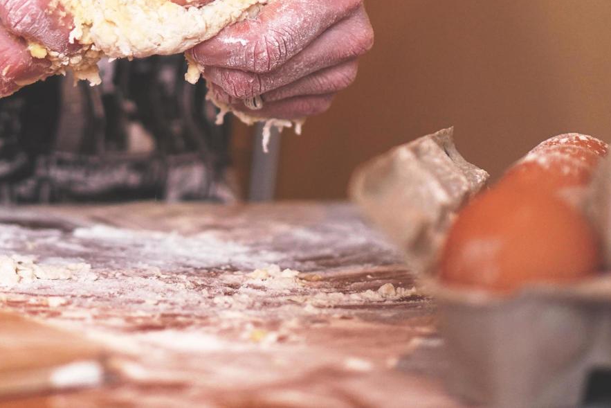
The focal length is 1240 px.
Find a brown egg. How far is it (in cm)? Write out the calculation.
Pixel: (518, 240)
Edges: (442, 249), (596, 235)
Span in pixels = √((596 − 442)² + (249 − 235)²) = 155 px
True span ≈ 4.4 cm
Depth = focal length × true span ÷ span in pixels = 1240 × 4.4 ÷ 155 = 35.2 cm
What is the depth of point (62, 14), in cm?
50.3
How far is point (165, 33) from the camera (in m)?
0.512
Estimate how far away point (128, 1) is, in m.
0.522
